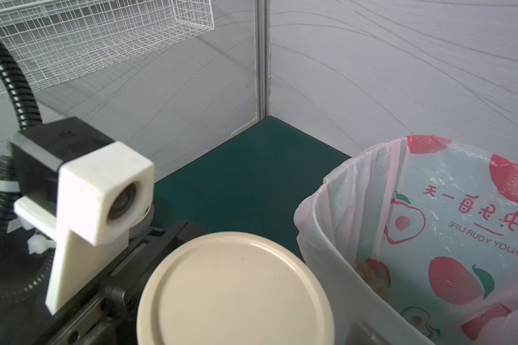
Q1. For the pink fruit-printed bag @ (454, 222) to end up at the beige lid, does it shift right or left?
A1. Left

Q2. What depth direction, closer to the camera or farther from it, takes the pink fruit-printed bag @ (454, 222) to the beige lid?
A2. Closer

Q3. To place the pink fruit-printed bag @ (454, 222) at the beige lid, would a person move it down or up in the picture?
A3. Down

